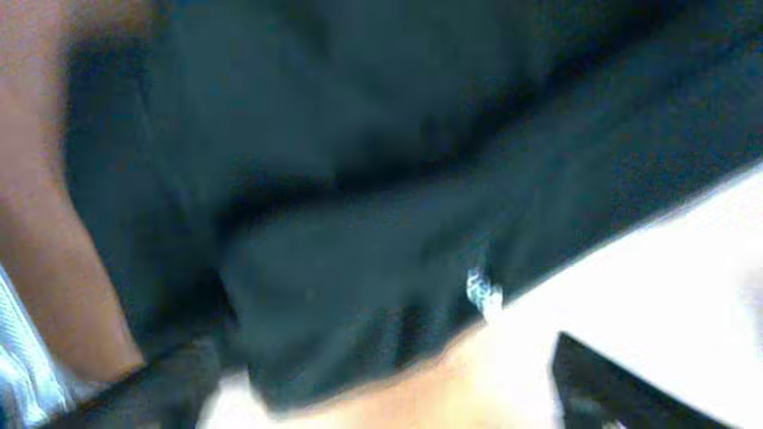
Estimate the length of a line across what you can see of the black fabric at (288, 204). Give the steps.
Physical size ≈ 36.9 cm
Opposite edges: (76, 204), (670, 204)
Size in pixels = 670 − 76 = 594 px
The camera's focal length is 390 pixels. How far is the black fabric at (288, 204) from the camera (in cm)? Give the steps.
Depth = focal length × physical size / size in pixels = 390 × 36.9 / 594 = 24.2 cm
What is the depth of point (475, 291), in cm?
25.2
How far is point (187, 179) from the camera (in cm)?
21.0
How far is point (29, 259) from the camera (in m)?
0.201
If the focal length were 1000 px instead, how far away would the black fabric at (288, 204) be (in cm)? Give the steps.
Depth = focal length × physical size / size in pixels = 1000 × 36.9 / 594 = 62.1 cm
